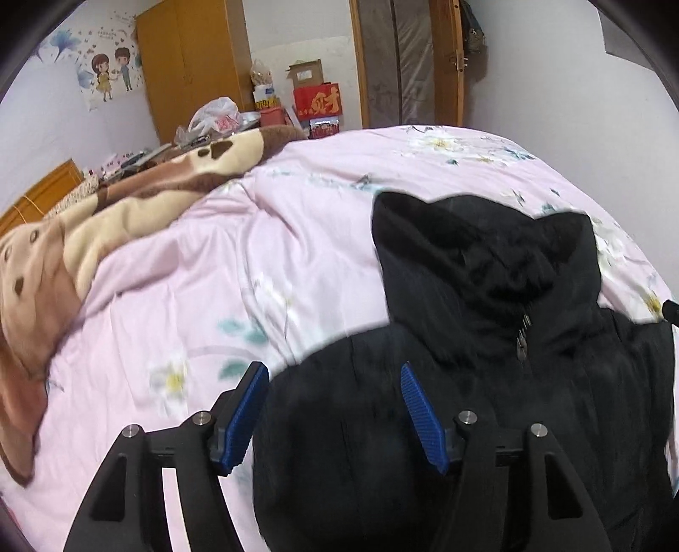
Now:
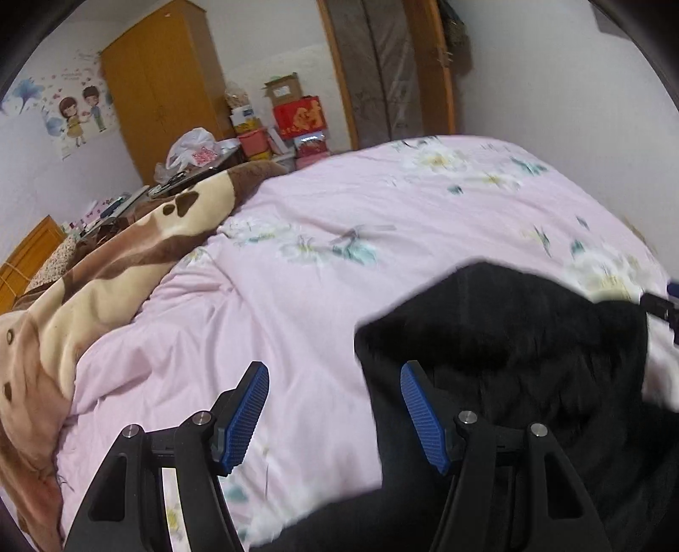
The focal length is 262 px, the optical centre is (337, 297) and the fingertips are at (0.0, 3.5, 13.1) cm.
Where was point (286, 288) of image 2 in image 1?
[312, 200]
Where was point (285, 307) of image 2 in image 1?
[311, 211]
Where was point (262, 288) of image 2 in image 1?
[291, 201]
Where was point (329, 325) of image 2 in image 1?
[348, 222]
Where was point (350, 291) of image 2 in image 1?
[365, 205]
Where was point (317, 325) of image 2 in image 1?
[337, 223]
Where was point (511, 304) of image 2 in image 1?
[485, 218]
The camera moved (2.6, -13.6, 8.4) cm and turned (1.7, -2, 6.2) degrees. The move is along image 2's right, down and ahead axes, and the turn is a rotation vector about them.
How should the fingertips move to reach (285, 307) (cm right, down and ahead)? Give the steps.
Match in image 1: (311, 211)
Lens distortion: small
With the camera's turn undone = (311, 211) rotated by (-1.7, 2, -6.2) degrees = (312, 223)
Parallax in y = 223 − 307 = -84 px
Pixels from centre = 223 − 297 = -74 px
Depth = (focal length × move down − pixels from centre × move ahead) / parallax = (262 × (-13.6) − (-74) × 8.4) / (-84) = (-3563.2 − (-621.6)) / (-84) = -2941.6 / (-84) = 35.0 cm
Right of the camera = (x − centre x) × depth / focal length = (285 − 337) × 35.0 / 262 = -6.9 cm
Down from the camera = (y − centre y) × depth / focal length = (307 − 297) × 35.0 / 262 = 1.3 cm
From the fingertips = (right, down, depth) − fingertips = (-6.9, 1.3, 35.0) − (0.0, 3.5, 13.1) = (-6.9, -2.2, 21.9) cm
Between the fingers? no
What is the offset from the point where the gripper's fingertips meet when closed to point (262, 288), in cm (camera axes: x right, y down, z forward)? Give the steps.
Match in image 1: (291, 201)
Lens distortion: too large to triangulate
Depth by eye ≈ 36.9 cm
Right of the camera ≈ -10.8 cm
Down from the camera ≈ -1.2 cm
From the fingertips = (right, down, depth) − fingertips = (-10.8, -1.2, 36.9) − (0.0, 3.5, 13.1) = (-10.8, -4.7, 23.8) cm
Between the fingers? no
